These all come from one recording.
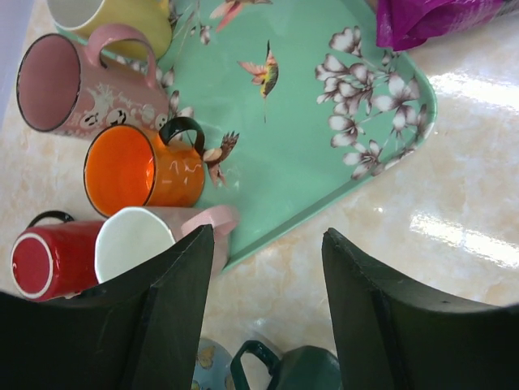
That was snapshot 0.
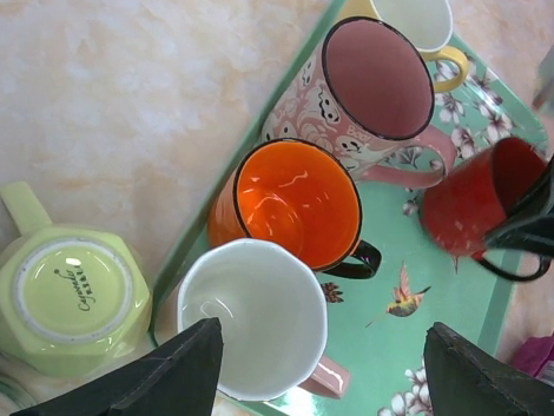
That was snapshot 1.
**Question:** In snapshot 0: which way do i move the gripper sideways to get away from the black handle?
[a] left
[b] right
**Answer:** b

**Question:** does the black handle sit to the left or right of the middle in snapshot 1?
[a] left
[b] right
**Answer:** b

